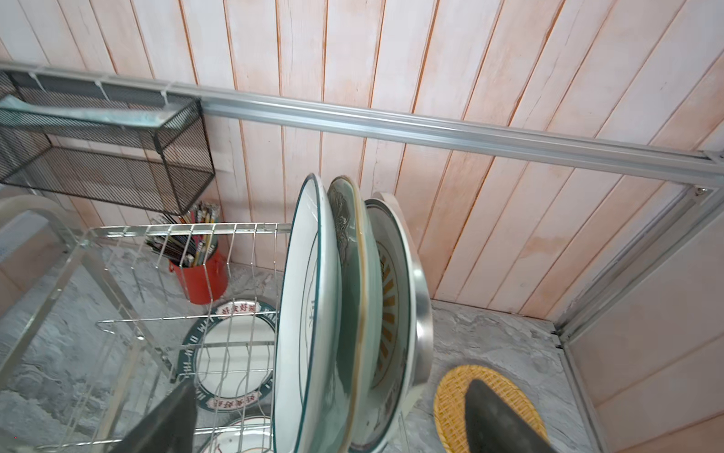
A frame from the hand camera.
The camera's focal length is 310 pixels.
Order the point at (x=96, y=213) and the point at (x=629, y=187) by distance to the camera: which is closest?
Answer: the point at (x=629, y=187)
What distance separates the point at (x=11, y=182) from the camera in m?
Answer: ~0.443 m
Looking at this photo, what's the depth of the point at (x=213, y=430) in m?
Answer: ~0.443 m
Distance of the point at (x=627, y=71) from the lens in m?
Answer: ~0.421 m
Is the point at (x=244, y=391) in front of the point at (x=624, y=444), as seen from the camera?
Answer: yes
